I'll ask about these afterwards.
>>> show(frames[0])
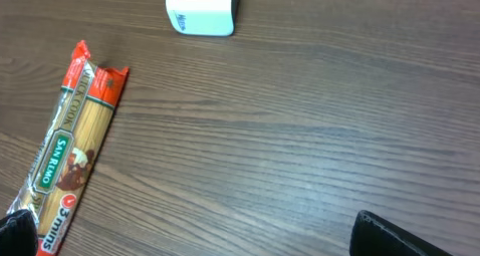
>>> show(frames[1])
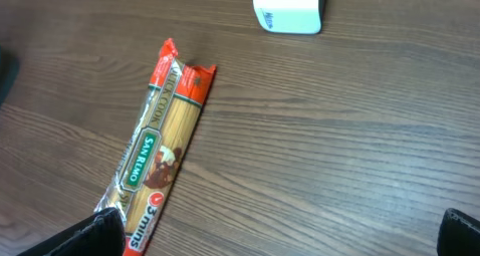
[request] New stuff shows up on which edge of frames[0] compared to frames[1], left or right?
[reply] Right
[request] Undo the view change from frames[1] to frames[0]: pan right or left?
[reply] Left
